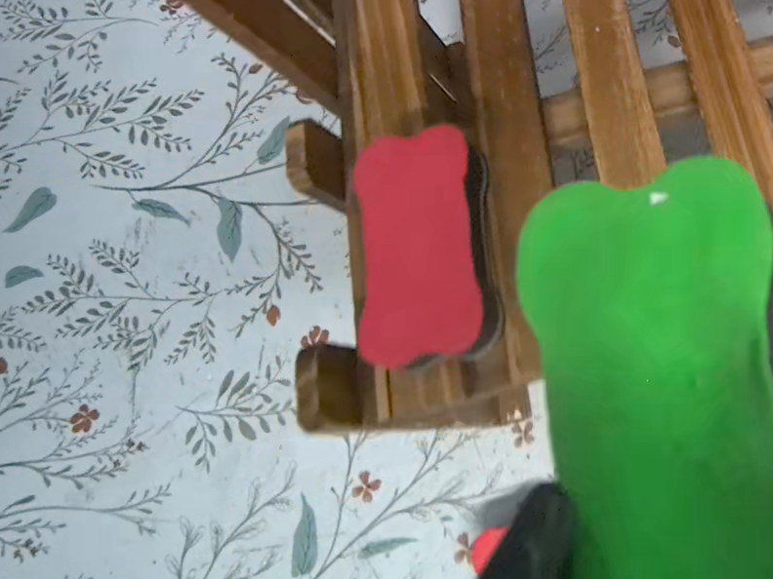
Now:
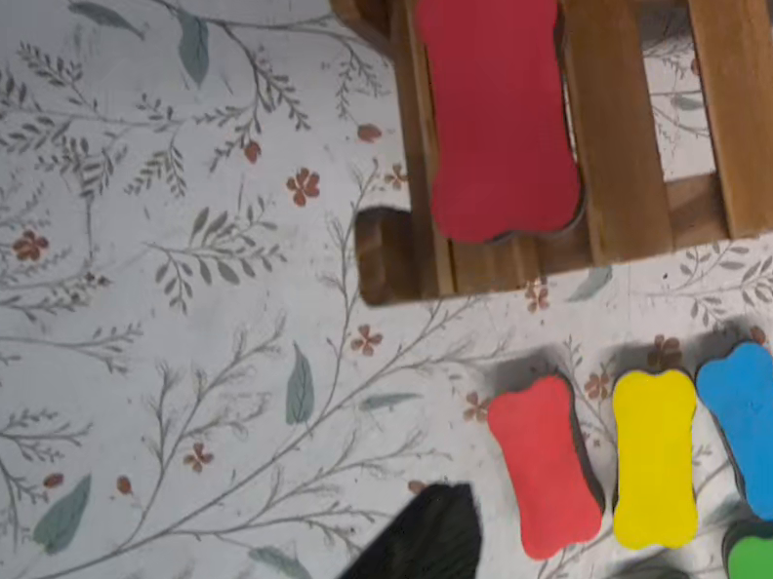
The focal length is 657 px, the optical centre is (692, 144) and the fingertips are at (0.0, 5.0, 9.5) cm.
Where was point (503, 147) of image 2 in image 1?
[420, 280]
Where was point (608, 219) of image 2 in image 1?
[521, 337]
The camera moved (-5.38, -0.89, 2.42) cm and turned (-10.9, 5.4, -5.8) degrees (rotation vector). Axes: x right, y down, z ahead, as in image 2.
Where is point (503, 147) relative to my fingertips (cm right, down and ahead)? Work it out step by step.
Match in image 1: (420, 280)
Lens distortion: small
With the camera's turn undone = (420, 280) rotated by (10.9, -5.4, 5.8) degrees = (343, 125)
Parallax in x = 343 - 503 = -160 px
Pixels from centre = 343 - 692 = -349 px
Depth = (focal length * move right - pixels from centre * move ahead) / parallax = (657 * (-5.38) - (-349) * 2.42) / (-160) = (-3534.66 - (-844.58)) / (-160) = -2690.08 / (-160) = 16.8 cm
Right of the camera = (x - centre x) * depth / focal length = (503 - 692) * 16.8 / 657 = -4.8 cm
Down from the camera = (y - centre y) * depth / focal length = (147 - 144) * 16.8 / 657 = 0.1 cm
From the fingertips = (right, down, depth) - fingertips = (-4.8, 0.1, 16.8) - (0.0, 5.0, 9.5) = (-4.8, -4.9, 7.3) cm
Between the fingers? no
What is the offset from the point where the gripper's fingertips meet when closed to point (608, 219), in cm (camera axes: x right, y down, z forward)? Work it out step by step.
Match in image 1: (521, 337)
Lens distortion: small
With the camera's turn undone = (521, 337) rotated by (10.9, -5.4, 5.8) degrees = (448, 190)
Parallax in x = 448 - 608 = -160 px
Pixels from centre = 448 - 692 = -244 px
Depth = (focal length * move right - pixels from centre * move ahead) / parallax = (657 * (-5.38) - (-244) * 2.42) / (-160) = (-3534.66 - (-590.48)) / (-160) = -2944.18 / (-160) = 18.4 cm
Right of the camera = (x - centre x) * depth / focal length = (608 - 692) * 18.4 / 657 = -2.4 cm
Down from the camera = (y - centre y) * depth / focal length = (219 - 144) * 18.4 / 657 = 2.1 cm
From the fingertips = (right, down, depth) - fingertips = (-2.4, 2.1, 18.4) - (0.0, 5.0, 9.5) = (-2.4, -2.9, 8.9) cm
Between the fingers? no
